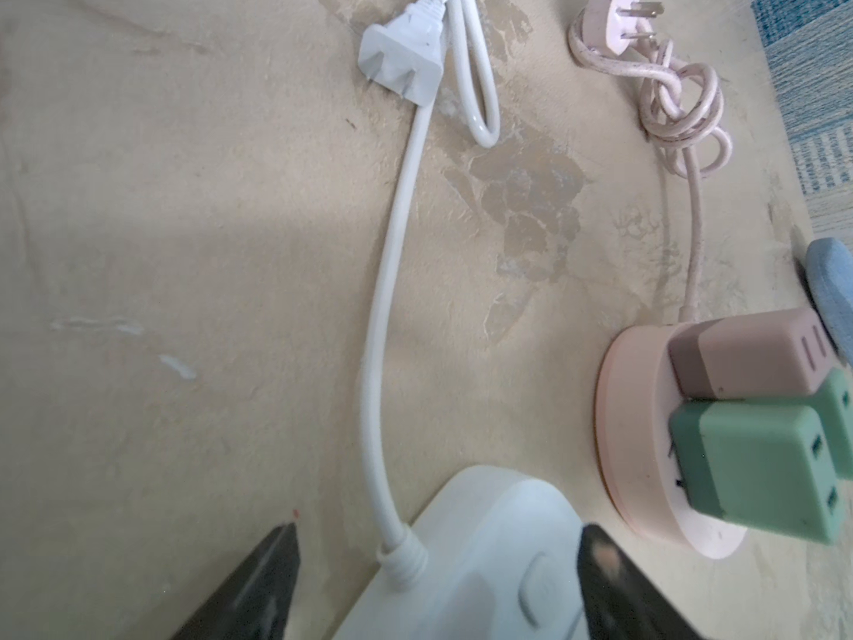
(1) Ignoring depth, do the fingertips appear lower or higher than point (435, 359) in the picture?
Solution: In the picture, the fingertips appear lower than point (435, 359).
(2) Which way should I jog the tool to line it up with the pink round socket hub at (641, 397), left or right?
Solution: Right.
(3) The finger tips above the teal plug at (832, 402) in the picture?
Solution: No.
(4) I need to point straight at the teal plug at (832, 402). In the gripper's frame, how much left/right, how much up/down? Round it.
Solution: Right 6 inches / down 1 inch.
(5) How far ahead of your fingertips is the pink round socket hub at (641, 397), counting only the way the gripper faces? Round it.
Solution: 3 inches.
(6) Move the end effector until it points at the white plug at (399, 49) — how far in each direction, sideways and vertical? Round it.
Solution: Left 0 inches / up 4 inches.
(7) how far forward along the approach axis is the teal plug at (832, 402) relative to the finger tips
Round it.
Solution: 2 inches.
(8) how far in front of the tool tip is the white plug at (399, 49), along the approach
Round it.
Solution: 4 inches.
